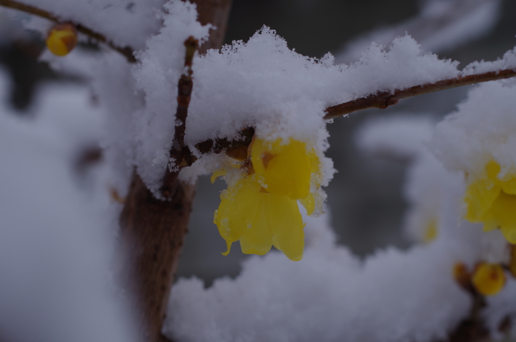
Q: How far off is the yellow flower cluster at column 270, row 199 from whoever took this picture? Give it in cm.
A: 9.2
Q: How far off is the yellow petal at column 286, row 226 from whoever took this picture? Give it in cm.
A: 9.1
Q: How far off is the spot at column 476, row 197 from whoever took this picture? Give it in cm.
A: 11.2
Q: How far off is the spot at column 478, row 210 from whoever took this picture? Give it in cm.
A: 11.0
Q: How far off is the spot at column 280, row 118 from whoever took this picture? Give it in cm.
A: 8.3
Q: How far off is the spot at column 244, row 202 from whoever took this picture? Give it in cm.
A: 9.1
